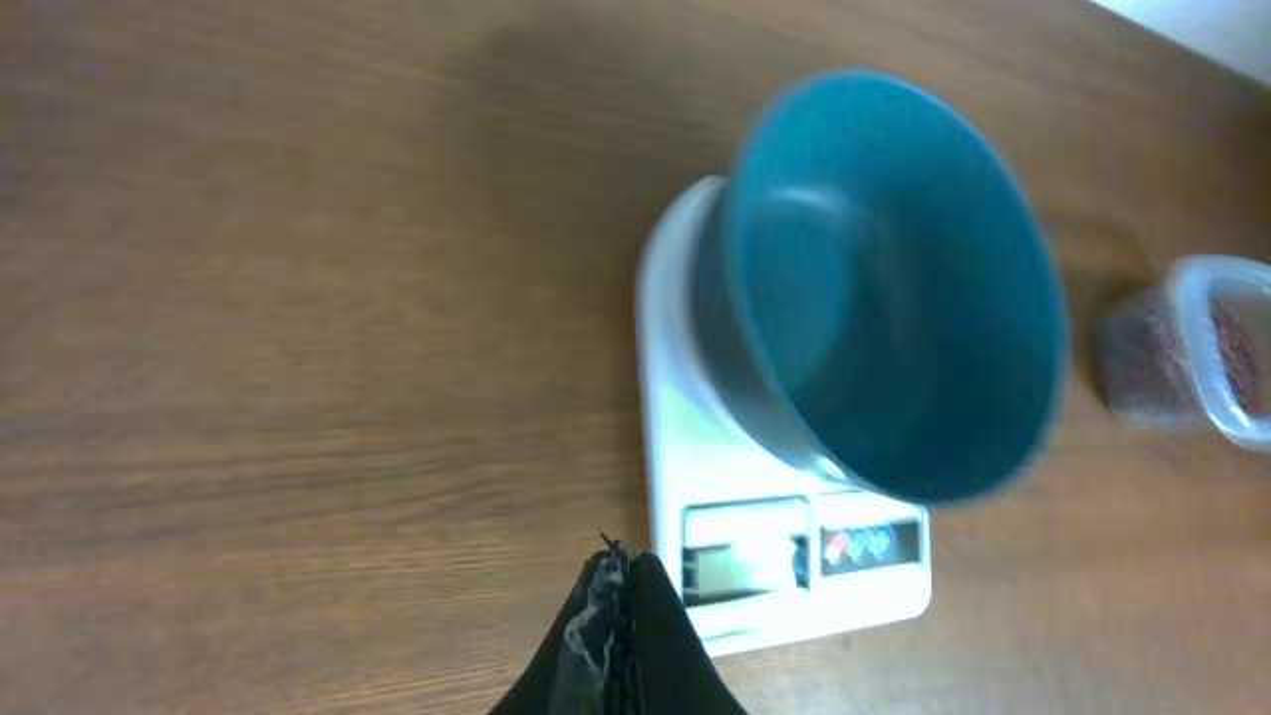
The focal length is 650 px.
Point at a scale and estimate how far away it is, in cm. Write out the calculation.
Position in the image: (791, 553)
Opposite edges: (638, 291), (847, 631)
Span in pixels = √((847 - 638)² + (631 - 291)²) = 399 px
Real span ≈ 18.6 cm
Depth = focal length × real span / span in pixels = 650 × 18.6 / 399 = 30.3 cm
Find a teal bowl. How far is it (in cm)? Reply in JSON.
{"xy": [880, 320], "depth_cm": 31.8}
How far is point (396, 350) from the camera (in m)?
0.252
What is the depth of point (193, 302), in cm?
22.6
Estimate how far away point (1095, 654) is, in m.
0.394
